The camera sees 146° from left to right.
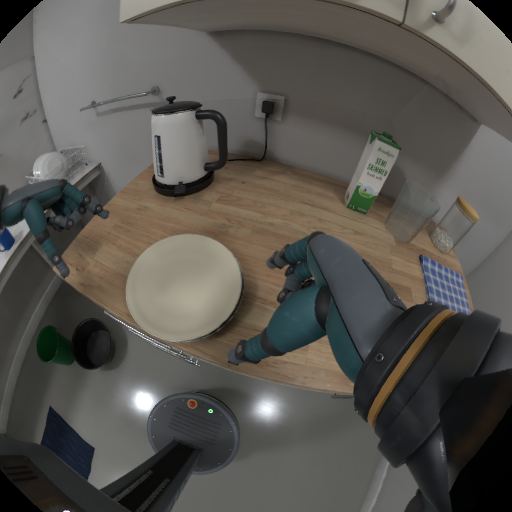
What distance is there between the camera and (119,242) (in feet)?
1.21

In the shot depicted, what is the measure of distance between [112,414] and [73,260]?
3.635 feet

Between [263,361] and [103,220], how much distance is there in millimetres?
490

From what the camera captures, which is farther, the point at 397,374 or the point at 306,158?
the point at 306,158

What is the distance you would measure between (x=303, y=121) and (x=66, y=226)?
0.63m

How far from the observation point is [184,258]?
34.8 centimetres

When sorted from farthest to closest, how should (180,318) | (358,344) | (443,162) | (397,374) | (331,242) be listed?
1. (443,162)
2. (180,318)
3. (331,242)
4. (358,344)
5. (397,374)

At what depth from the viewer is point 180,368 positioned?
983 mm

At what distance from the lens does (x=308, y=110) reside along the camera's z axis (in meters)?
0.47

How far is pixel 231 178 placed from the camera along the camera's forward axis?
1.772 feet

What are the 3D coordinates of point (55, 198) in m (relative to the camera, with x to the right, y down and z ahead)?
(-0.279, -0.080, 0.171)

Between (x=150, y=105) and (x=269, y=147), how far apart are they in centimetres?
50.0

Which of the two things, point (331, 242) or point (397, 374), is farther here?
point (331, 242)

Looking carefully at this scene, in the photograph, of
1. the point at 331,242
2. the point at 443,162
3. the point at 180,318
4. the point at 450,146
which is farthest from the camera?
the point at 443,162

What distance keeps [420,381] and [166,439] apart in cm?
106.5

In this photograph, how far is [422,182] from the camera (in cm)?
49.2

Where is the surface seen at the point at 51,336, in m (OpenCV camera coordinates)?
(-1.405, 0.553, 0.779)

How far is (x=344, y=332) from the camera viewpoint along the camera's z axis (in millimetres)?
72

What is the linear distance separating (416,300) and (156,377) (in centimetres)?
126.5

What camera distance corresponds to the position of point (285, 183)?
0.55m

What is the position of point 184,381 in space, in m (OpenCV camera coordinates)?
(-0.408, 0.716, 0.940)

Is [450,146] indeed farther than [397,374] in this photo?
Yes

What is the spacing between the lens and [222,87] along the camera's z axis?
0.47m
